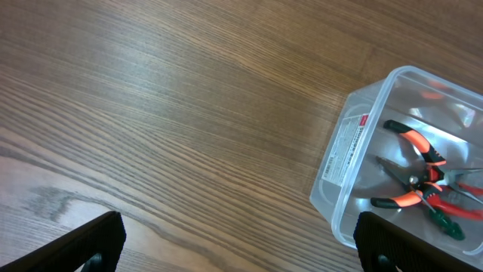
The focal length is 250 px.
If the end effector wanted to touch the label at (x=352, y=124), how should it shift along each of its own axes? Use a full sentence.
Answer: The gripper should go 0.123 m right, 0.034 m down and 0.177 m forward.
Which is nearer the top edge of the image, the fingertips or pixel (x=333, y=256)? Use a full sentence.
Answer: The fingertips are closer to the top edge than pixel (x=333, y=256).
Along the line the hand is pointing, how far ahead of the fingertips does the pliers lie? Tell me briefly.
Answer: 0.193 m along the approach axis.
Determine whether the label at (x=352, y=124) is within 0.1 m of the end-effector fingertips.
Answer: no
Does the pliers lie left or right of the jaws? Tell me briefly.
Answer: Right!
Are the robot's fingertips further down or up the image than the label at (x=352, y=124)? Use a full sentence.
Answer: In the image, the robot's fingertips appear further down.
